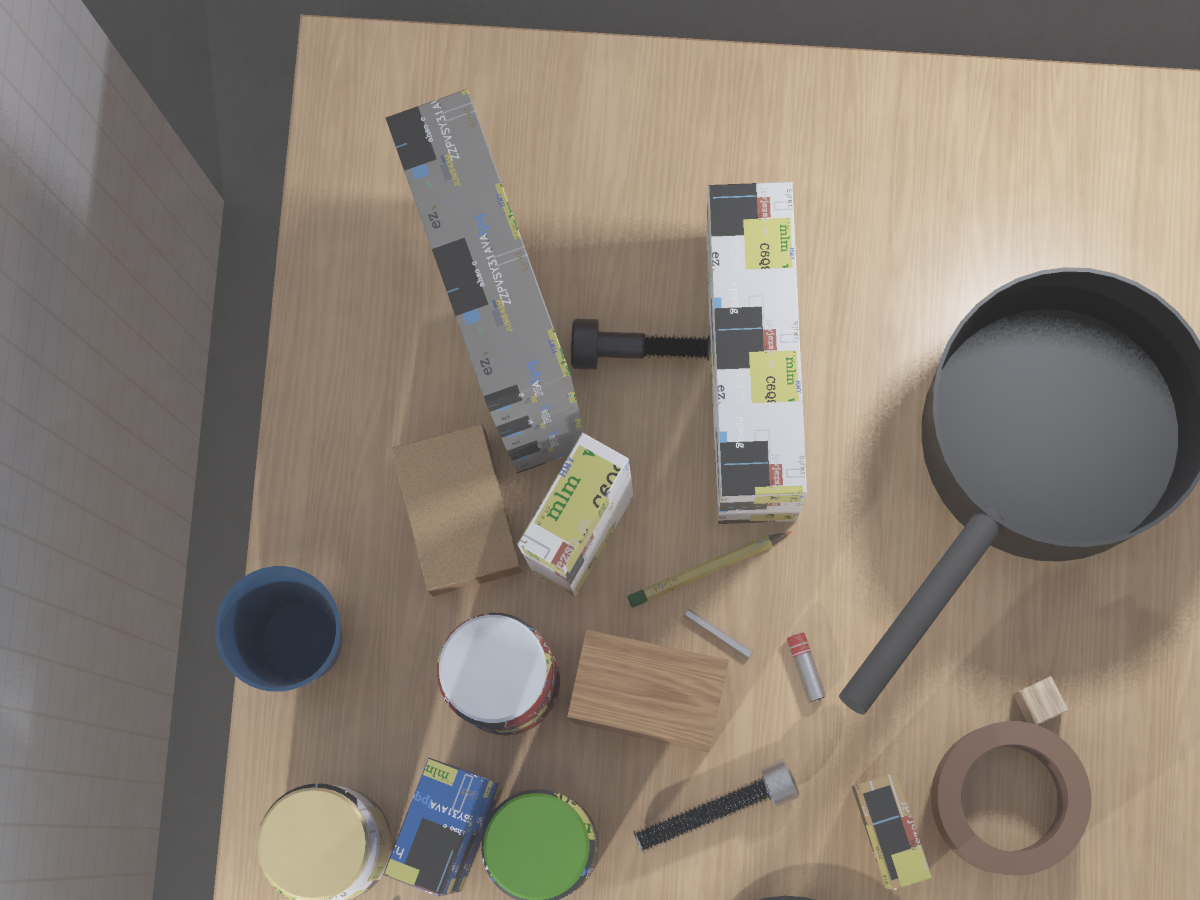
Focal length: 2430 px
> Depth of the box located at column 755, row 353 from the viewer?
About 5.5 ft.
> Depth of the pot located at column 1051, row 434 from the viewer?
About 6.0 ft.
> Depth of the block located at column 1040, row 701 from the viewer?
About 5.8 ft.
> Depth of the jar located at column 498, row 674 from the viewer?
About 5.5 ft.
